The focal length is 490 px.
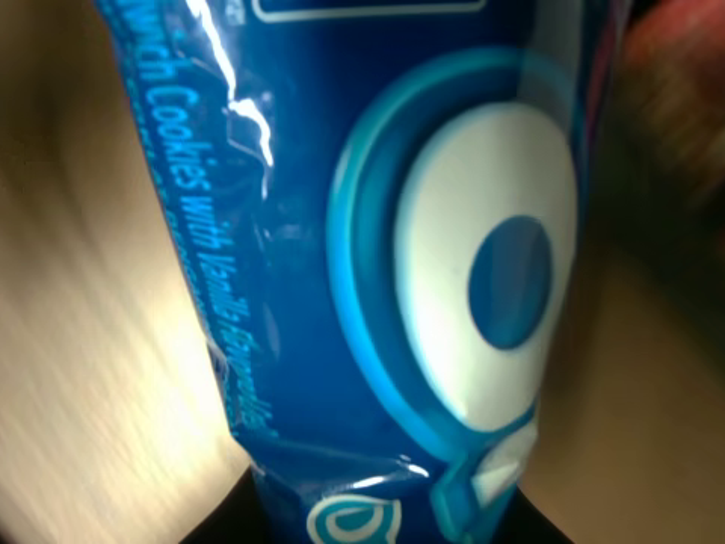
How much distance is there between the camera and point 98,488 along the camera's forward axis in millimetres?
238

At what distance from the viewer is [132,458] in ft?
0.774

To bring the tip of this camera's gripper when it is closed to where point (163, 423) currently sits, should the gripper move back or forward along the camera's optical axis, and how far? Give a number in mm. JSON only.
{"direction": "forward", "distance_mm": 139}

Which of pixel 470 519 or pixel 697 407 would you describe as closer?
pixel 470 519

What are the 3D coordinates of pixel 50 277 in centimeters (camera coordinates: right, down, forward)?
(-15.0, 0.3, 23.5)

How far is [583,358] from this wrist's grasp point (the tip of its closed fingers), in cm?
15.7

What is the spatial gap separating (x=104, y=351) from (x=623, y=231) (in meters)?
0.245

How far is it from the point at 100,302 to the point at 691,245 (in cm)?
27.0

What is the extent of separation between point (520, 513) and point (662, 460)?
0.656 ft

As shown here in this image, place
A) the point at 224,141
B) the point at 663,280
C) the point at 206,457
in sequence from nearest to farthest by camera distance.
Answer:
the point at 224,141
the point at 663,280
the point at 206,457

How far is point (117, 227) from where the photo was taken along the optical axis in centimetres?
23.1

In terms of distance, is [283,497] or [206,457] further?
[206,457]

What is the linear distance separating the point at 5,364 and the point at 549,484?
10.43 inches

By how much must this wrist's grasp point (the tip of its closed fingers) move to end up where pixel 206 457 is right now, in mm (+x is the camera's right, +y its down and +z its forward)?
(-75, 54, 138)

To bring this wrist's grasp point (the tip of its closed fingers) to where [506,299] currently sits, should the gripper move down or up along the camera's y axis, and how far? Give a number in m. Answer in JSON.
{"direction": "up", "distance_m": 0.031}

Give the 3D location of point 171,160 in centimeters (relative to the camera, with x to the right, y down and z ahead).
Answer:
(-2.1, -1.2, 5.5)

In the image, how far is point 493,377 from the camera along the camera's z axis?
2.34 inches

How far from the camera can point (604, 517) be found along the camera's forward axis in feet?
0.721

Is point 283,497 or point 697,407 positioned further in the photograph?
point 697,407

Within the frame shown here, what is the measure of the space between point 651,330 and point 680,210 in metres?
0.053

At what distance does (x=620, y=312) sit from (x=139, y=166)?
22.9 cm

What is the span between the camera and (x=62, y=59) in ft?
0.754

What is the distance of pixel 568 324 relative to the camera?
0.712 feet

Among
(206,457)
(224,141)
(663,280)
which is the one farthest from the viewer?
(206,457)

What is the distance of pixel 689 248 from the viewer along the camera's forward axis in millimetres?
211

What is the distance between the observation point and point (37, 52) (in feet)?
0.756

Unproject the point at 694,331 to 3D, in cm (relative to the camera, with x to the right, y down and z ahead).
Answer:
(14.6, 2.6, 21.3)
